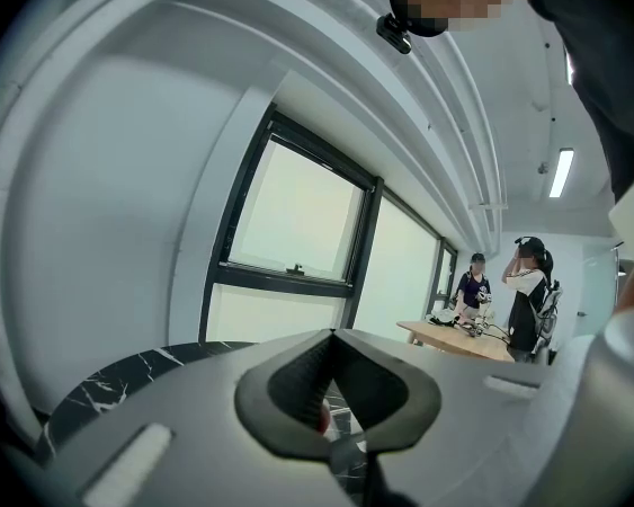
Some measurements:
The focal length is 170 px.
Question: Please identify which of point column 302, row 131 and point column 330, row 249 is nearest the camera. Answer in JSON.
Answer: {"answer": "point column 302, row 131"}

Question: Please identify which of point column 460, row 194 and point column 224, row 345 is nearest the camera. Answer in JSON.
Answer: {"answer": "point column 224, row 345"}

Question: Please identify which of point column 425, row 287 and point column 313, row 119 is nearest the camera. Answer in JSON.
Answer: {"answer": "point column 313, row 119"}

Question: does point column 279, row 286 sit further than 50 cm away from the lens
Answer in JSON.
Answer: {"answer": true}

